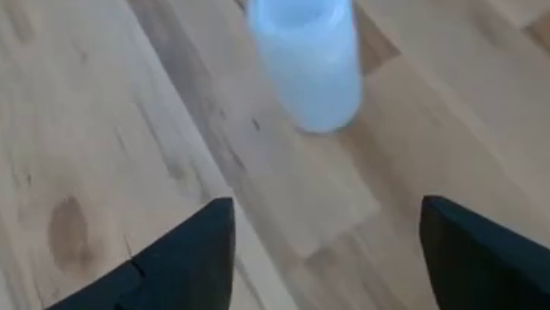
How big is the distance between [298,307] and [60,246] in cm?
10.0

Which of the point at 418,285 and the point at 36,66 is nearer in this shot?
the point at 418,285

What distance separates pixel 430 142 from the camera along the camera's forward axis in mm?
183

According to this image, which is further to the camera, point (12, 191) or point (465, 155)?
point (12, 191)

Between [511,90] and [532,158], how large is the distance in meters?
0.029

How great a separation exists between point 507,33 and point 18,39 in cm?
23.2

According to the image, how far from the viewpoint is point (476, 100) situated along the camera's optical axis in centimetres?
18.5

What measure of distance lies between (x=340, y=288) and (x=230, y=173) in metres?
0.062

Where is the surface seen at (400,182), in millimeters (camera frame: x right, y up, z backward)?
(47, -10, -180)

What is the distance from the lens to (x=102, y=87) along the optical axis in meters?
0.223

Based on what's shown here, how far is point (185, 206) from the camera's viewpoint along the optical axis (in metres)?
0.193

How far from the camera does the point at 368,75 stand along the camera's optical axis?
199mm

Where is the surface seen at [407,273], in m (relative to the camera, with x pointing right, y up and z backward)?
(0.046, -0.041, -0.168)

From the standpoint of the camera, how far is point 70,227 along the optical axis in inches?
7.86

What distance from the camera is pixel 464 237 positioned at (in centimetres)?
8.4

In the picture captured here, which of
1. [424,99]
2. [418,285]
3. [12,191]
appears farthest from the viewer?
[12,191]

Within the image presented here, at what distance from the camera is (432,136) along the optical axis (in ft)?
0.602

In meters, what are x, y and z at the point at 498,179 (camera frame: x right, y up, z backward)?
(0.081, -0.009, -0.173)

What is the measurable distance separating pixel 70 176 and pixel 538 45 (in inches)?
7.92

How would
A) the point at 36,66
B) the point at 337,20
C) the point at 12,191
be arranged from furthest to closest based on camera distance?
the point at 36,66, the point at 12,191, the point at 337,20

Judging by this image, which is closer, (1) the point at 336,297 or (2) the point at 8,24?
(1) the point at 336,297

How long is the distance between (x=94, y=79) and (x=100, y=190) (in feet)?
0.182

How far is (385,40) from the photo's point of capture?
0.203 meters
